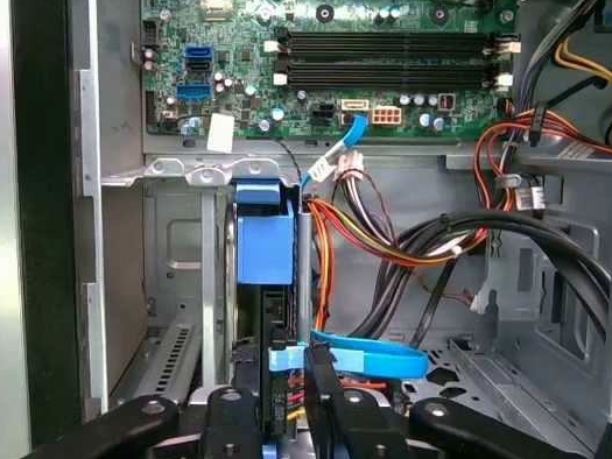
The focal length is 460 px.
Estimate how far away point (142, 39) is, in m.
0.302
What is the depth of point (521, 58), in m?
0.307
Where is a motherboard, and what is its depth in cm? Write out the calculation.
Position in the image: (293, 22)
Endpoints: (142, 20), (514, 20)
Size in pixels = 514 - 142 = 372 px
True size: about 24.3 cm
Depth = focal length * true size / size in pixels = 460 * 24.3 / 372 = 30.0 cm
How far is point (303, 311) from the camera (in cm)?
18.7
